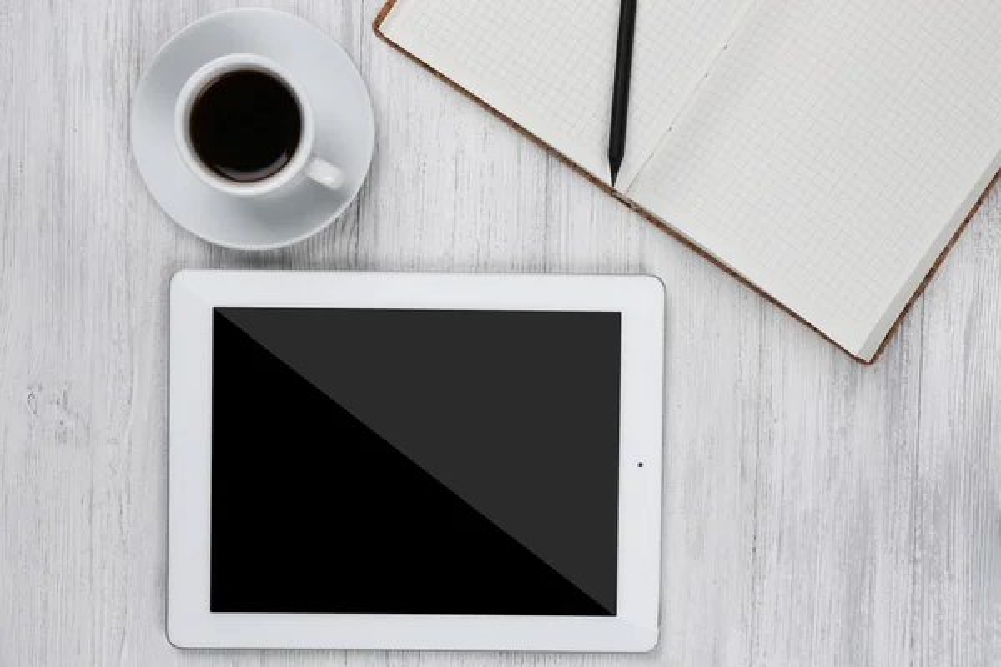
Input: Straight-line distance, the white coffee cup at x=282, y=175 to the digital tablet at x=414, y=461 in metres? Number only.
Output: 0.155
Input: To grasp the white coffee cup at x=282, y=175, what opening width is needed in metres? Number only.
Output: 0.063
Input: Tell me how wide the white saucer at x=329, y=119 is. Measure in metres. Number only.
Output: 0.118
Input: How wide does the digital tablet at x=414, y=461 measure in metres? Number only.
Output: 0.239
